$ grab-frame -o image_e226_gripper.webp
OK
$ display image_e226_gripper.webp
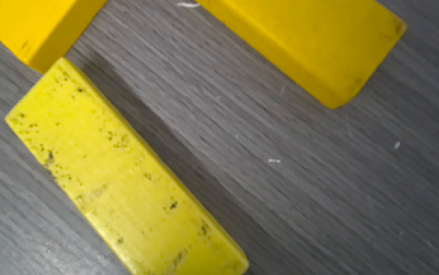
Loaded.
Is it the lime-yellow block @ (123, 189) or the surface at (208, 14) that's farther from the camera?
The surface at (208, 14)
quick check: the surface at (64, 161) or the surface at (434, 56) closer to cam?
The surface at (64, 161)
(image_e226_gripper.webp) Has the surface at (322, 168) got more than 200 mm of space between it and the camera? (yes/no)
No
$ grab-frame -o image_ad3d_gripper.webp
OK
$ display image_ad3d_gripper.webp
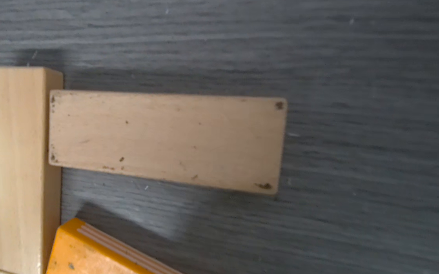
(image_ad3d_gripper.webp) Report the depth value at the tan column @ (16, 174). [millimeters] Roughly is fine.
97 mm
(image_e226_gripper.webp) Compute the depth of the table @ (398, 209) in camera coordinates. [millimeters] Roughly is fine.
102 mm
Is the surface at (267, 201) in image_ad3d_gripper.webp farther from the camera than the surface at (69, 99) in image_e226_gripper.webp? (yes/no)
Yes
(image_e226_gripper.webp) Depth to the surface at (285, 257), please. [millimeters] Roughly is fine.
99 mm
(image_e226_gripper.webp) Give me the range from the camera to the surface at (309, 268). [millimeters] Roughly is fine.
99 mm
